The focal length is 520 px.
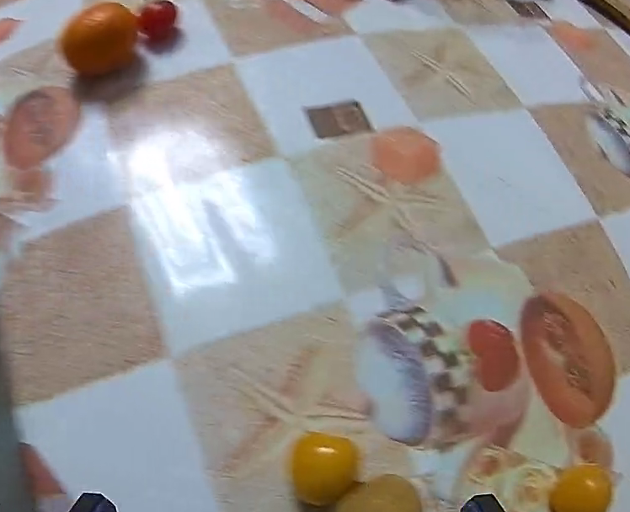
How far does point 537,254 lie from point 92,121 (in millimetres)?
197

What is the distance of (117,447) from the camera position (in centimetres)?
14.9

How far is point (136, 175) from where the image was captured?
0.655 ft

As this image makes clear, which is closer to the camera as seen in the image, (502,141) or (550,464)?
(550,464)

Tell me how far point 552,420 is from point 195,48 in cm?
22.7

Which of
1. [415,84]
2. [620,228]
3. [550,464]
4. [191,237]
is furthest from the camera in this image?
[415,84]

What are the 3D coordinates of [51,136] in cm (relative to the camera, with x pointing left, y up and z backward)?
(11.6, 5.9, -20.9)

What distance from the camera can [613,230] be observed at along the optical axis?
0.684ft

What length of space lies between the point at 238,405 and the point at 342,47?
0.18 m

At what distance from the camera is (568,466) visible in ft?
0.52

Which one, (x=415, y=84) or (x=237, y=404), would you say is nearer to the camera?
(x=237, y=404)

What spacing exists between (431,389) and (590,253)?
9.8 cm

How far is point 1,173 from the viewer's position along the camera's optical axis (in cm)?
19.9

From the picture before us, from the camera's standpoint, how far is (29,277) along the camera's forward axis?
0.18 metres

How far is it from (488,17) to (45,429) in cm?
30.5

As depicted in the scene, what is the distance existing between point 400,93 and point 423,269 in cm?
9.2

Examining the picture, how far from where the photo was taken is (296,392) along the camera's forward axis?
0.16 metres

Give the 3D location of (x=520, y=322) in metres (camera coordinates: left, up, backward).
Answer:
(-0.077, -0.022, -0.182)

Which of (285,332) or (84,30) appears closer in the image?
(285,332)

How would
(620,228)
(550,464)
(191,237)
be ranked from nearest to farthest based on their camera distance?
(550,464)
(191,237)
(620,228)

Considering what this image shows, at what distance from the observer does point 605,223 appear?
0.21m

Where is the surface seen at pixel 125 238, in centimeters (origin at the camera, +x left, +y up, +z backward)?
(7.0, 0.8, -18.6)

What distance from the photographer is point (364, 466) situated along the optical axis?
0.504 feet
